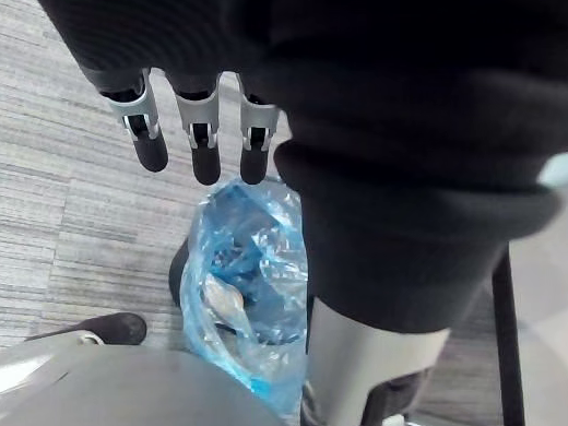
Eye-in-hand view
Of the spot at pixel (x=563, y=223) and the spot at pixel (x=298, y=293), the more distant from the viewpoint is the spot at pixel (x=563, y=223).
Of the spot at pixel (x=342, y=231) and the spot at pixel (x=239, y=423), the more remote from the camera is the spot at pixel (x=239, y=423).
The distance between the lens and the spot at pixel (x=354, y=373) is 8.3 cm.
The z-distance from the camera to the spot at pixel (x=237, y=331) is 35.2 cm.
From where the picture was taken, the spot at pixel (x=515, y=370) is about 85.1 cm away.
